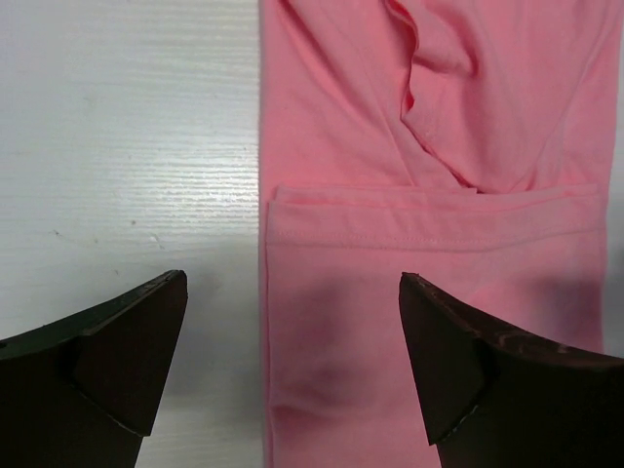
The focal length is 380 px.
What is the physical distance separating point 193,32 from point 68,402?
19.1 cm

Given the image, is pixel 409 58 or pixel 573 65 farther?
pixel 573 65

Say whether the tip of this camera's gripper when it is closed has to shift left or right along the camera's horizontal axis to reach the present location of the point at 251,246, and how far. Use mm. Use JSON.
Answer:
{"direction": "left", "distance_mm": 24}

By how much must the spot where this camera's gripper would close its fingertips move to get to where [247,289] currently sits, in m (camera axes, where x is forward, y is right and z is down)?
(0.061, -0.026, 0.012)

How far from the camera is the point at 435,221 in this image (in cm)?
23.0

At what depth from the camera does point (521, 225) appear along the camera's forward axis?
0.788ft

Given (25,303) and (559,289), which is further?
(559,289)

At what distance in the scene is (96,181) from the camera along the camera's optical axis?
19.6cm

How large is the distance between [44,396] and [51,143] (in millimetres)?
164

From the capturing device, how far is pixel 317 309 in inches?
8.56

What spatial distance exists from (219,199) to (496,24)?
200 millimetres

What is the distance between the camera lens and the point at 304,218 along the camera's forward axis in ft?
0.708

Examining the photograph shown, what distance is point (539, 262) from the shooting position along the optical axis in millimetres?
243

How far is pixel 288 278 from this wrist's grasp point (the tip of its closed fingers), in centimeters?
6.5

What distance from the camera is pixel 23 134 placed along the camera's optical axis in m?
0.190

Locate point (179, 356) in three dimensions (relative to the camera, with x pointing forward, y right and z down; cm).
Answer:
(20.5, -6.7, 6.4)

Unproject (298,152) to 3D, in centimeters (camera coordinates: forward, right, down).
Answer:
(21.4, -0.3, -4.8)

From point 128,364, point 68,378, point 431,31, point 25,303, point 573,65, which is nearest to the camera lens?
point 68,378

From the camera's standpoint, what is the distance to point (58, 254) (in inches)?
7.62

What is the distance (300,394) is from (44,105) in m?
0.203

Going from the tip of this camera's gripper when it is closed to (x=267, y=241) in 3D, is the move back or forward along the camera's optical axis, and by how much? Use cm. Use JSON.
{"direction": "forward", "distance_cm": 6.3}

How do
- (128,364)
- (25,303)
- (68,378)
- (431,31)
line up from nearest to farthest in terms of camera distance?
(68,378) < (128,364) < (25,303) < (431,31)

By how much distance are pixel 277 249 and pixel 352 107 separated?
9.2cm

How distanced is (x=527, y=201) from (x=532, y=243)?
27 mm

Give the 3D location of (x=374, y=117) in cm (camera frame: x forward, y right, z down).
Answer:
(22.2, 4.1, -7.0)

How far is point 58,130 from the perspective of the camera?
19.2 cm
